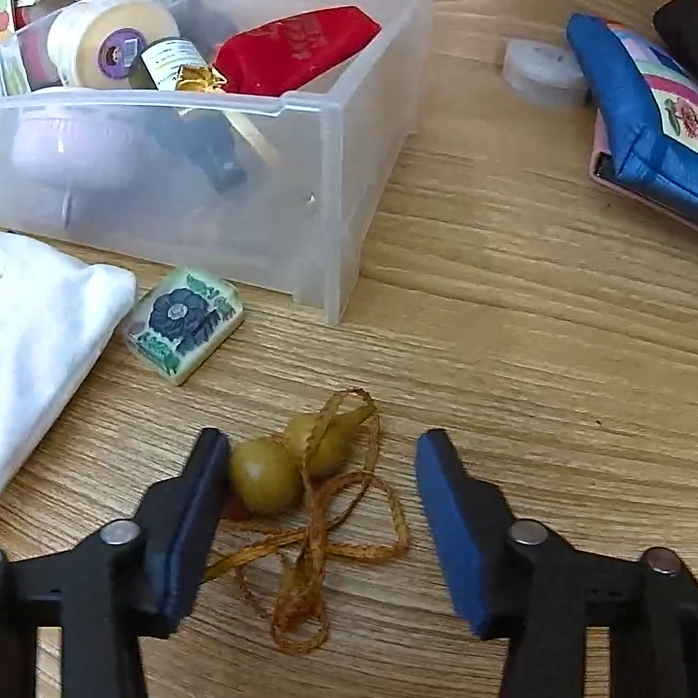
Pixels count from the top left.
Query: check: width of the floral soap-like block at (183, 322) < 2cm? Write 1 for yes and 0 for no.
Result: 0
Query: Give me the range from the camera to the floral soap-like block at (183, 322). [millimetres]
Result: About 144mm from the camera.
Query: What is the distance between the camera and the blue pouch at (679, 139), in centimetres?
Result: Estimated at 14.6cm.
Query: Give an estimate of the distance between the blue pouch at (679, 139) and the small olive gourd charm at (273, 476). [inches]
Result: 8.0in or so.
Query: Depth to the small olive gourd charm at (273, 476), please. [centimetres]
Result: Estimated at 10.8cm.
